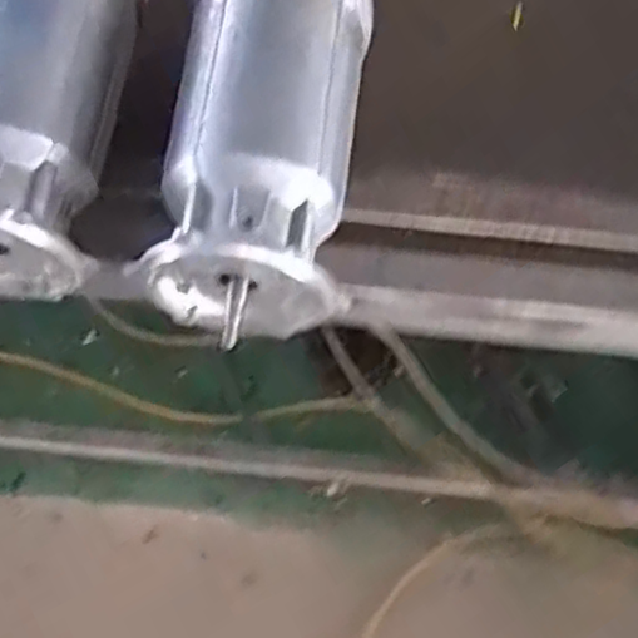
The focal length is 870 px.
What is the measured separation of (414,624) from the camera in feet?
4.389

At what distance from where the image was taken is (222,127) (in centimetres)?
54.9

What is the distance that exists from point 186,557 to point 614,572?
0.649 m

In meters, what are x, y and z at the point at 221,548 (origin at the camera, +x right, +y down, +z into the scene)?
(-0.152, 0.356, 1.364)

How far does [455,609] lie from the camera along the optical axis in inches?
52.90

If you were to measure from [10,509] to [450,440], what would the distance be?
0.694 m

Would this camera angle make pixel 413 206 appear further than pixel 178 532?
No

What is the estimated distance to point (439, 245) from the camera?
676mm

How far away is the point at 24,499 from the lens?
1.382 metres

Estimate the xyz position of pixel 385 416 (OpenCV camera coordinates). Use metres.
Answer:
(0.101, 0.149, 1.338)

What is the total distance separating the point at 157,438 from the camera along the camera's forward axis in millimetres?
1304

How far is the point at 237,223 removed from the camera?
54.1 cm

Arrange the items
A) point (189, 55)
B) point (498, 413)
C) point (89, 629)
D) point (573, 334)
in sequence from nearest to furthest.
1. point (189, 55)
2. point (573, 334)
3. point (89, 629)
4. point (498, 413)

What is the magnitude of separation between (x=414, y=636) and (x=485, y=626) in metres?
0.108

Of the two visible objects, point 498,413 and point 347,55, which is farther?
point 498,413

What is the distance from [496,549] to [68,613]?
65.9 cm

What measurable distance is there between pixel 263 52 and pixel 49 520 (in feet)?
3.283

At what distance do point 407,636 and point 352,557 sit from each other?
140 millimetres

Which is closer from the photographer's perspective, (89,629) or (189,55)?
(189,55)

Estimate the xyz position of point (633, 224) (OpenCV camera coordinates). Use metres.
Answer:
(0.243, -0.073, 0.679)

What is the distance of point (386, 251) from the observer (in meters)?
0.672

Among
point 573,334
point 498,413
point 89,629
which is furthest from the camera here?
point 498,413

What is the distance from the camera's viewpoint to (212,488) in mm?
1393
